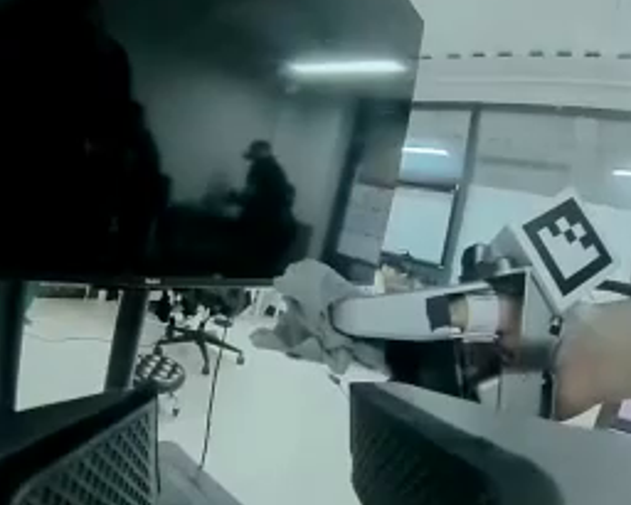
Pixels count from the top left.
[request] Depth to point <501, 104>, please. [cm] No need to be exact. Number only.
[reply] 338
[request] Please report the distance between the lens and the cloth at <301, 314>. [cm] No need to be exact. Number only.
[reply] 24
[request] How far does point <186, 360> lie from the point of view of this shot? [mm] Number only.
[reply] 2504
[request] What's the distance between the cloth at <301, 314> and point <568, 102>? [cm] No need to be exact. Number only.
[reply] 384
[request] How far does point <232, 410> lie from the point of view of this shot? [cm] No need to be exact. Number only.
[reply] 209
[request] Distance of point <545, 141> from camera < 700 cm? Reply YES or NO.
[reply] YES.
